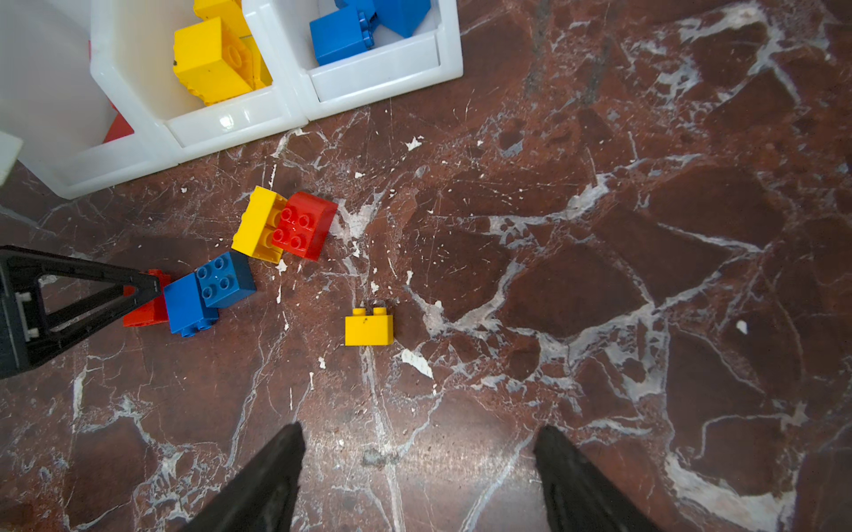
Approaching the small yellow brick at (368, 324) to sweep it apart from the small red brick at (148, 313): come at it from the right or left, in camera terms? -> left
A vertical partition drawn in the image halfway between the small yellow brick at (368, 324) and the small red brick at (148, 313) splits the picture in two. Which part holds the small red brick at (148, 313): right or left? -> left
